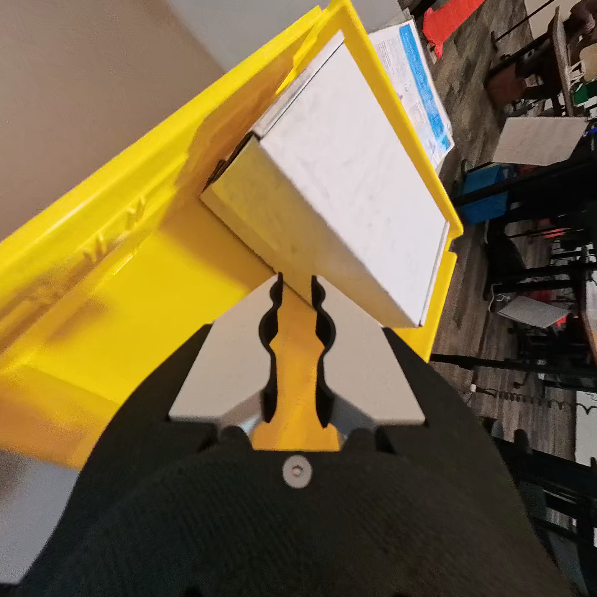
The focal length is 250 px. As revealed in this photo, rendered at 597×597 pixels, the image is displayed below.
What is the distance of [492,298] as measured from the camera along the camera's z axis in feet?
8.615

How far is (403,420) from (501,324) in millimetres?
3554

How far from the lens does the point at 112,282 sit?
15.9cm

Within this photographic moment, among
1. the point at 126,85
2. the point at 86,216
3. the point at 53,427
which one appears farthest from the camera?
the point at 126,85

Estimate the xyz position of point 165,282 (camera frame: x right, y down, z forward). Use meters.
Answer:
(-0.094, -0.012, 0.178)

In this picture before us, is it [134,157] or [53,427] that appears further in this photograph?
[53,427]

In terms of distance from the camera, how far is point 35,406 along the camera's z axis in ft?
0.359

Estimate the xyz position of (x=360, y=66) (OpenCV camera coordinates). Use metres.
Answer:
(0.044, -0.164, 0.178)

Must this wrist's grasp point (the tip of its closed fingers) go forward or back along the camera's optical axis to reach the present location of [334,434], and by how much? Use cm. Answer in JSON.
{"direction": "forward", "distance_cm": 4.8}

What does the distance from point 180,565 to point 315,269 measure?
15.9cm

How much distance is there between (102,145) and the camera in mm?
164

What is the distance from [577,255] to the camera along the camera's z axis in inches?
172.37

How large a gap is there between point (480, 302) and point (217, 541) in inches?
119.48

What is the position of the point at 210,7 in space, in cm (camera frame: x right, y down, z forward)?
(-7.5, -25.0, 21.5)

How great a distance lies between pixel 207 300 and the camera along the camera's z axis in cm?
19.4

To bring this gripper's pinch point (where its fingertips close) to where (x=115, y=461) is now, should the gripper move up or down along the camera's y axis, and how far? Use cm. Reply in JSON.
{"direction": "down", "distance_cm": 5.0}

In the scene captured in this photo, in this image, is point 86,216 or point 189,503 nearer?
point 189,503

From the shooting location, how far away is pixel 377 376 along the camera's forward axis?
0.075 meters

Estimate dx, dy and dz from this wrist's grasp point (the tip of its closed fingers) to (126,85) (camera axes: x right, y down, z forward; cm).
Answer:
(-12.0, -13.3, 2.1)

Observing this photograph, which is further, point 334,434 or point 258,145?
point 334,434

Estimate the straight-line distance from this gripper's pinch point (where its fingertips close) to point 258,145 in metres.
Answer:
0.070

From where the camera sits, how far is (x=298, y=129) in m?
0.124

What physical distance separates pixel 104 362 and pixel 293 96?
7.24 inches

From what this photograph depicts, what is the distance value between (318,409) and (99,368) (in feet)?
0.477

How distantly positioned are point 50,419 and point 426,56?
3.134m

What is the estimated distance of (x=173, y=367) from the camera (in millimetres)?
77

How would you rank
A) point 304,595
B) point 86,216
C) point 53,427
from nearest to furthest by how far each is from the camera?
point 304,595 < point 86,216 < point 53,427
